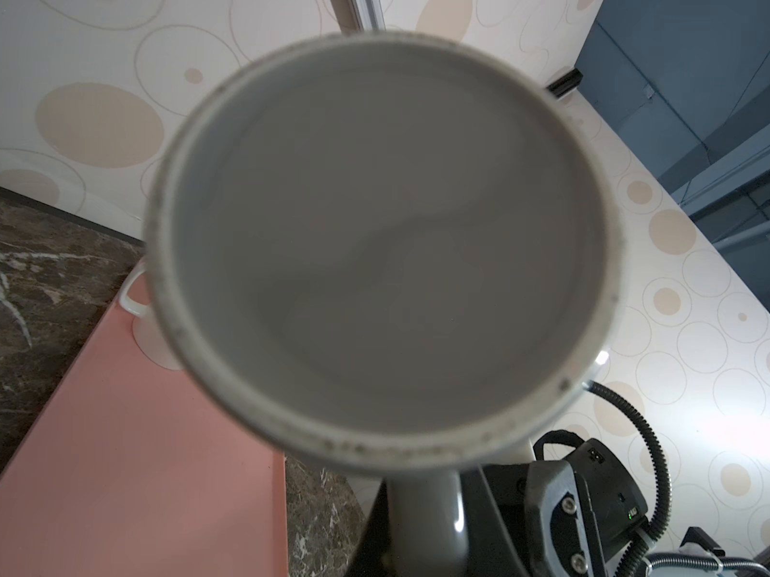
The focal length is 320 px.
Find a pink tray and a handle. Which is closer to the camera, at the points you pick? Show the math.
Pink tray: pixel (139, 485), depth ≈ 28.2 cm
Handle: pixel (428, 530), depth ≈ 6.2 cm
Comparison: 6.2 < 28.2
Closer: handle
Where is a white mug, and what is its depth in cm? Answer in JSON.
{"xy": [146, 329], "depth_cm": 35.8}
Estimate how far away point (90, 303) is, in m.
0.337
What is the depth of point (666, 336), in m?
0.710
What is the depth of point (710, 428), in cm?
67.1
